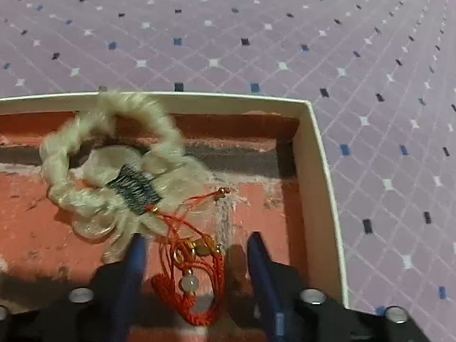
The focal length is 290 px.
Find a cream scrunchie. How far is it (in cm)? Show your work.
Pixel: (115, 221)
Edge pixels: (71, 213), (176, 128)
Span in the image = √((176 − 71)² + (213 − 128)²) = 135 px
Actual span ≈ 6.5 cm
Depth = focal length × actual span ÷ span in the image = 290 × 6.5 ÷ 135 = 14.0 cm
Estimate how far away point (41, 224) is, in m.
0.14
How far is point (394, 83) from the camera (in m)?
0.21
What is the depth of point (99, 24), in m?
0.24
